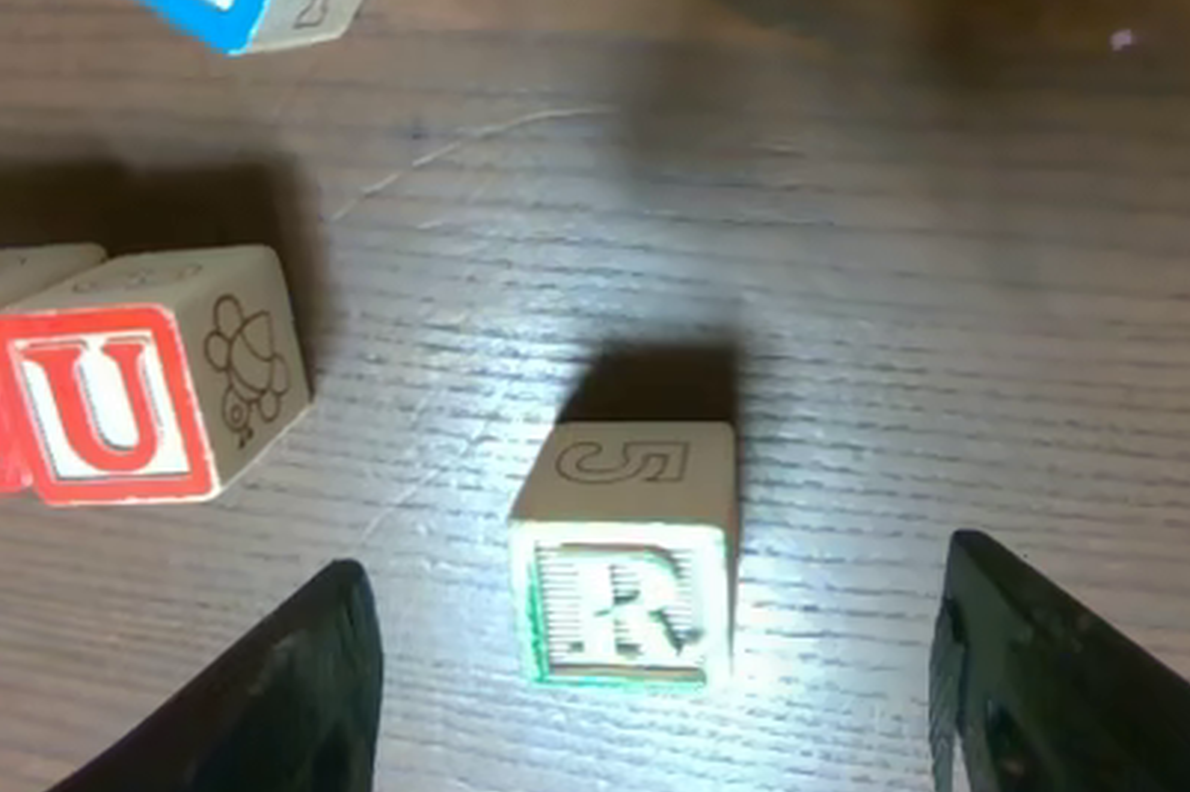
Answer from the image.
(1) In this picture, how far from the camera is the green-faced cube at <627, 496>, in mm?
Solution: 136 mm
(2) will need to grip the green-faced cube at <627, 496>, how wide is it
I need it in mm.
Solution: 30 mm
